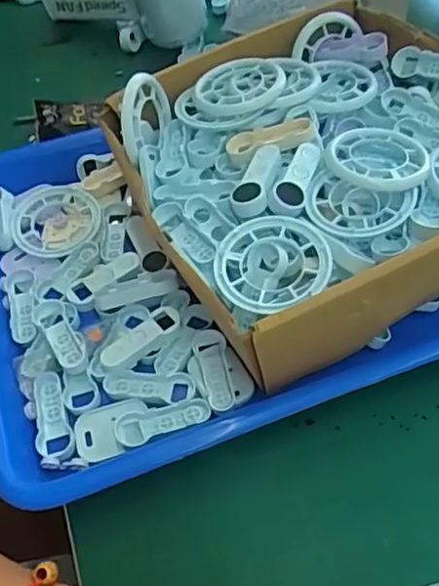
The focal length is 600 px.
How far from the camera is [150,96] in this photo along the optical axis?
36.3cm

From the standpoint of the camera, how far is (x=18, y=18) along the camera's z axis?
0.606m

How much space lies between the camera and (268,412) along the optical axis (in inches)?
11.80

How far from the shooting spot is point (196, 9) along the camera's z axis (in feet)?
1.665

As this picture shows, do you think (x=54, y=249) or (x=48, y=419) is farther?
(x=54, y=249)

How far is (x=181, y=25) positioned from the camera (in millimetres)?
517

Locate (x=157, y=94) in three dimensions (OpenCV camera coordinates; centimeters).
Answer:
(-3.7, -12.0, 36.9)

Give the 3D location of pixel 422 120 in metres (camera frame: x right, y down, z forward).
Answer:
(0.120, -0.102, 0.350)

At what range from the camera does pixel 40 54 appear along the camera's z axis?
1.851 ft

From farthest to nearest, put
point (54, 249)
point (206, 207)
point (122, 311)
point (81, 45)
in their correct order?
point (81, 45) > point (54, 249) > point (122, 311) > point (206, 207)

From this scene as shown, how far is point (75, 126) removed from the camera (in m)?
0.437

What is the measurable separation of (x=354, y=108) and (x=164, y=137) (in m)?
0.116

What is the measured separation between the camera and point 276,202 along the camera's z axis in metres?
0.312

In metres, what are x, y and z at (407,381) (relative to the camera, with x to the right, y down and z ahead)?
(0.105, 0.049, 0.327)

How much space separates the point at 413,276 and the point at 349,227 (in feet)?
0.142

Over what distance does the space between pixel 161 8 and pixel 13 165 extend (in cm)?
19.0

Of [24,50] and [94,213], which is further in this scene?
[24,50]

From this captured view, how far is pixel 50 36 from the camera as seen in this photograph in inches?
22.23

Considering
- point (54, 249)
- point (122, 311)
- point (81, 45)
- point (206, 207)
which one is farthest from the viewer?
point (81, 45)

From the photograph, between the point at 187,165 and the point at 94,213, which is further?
the point at 94,213

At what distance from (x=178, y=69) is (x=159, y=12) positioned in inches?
6.33

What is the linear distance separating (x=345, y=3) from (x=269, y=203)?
164 mm

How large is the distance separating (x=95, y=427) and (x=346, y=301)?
15.4 cm
